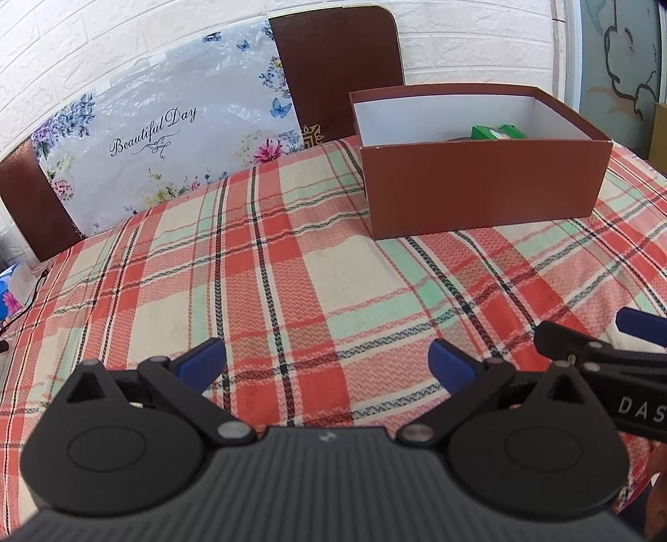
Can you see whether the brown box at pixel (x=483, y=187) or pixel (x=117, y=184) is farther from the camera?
pixel (x=117, y=184)
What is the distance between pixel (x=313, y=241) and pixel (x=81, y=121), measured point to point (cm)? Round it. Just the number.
45
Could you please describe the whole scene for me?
A black two-fingered gripper with blue pads reaches over a bed or similar surface covered with a red, cream and green plaid cloth. An open box with a white interior sits toward the back right, holding something green. Behind the cloth are a brown panel partly covered by a floral sheet and a white brick-patterned wall.
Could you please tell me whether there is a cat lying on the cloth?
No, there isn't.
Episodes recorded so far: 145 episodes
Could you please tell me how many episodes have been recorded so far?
145 episodes
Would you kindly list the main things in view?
Gripper, plaid cloth, open box, floral sheet, brown panel, white wall
